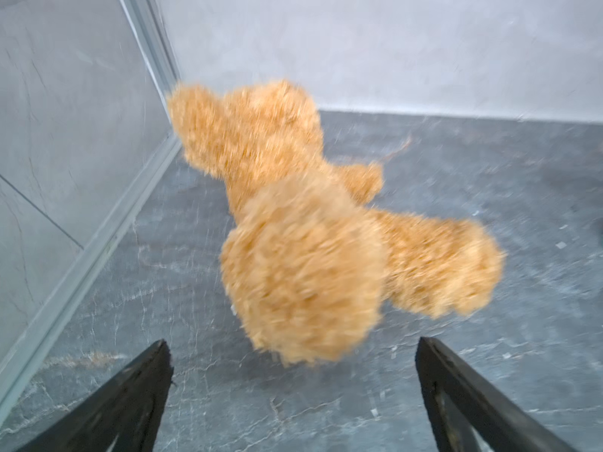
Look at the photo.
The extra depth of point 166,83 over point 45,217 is 0.149 m.
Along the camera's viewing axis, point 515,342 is 0.213 m out.
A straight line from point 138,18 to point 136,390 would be 0.482 m long.
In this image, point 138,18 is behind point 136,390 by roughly 0.282 m.
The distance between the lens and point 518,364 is 0.204 m.
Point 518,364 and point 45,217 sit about 0.481 m from each other.
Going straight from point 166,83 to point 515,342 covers 0.567 m.
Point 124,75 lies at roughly 0.361 m from the camera.
